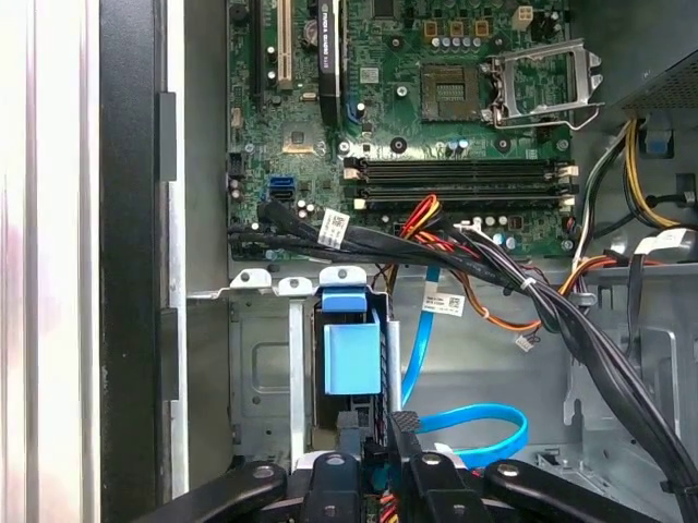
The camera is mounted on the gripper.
true distance the point at <618, 211> to the point at <389, 209> (centimeters)	17.2
the point at <92, 466>–the point at <17, 328> distance (centimeters)	11.5
the point at <92, 466> distance from viewpoint (centimeters)	31.3
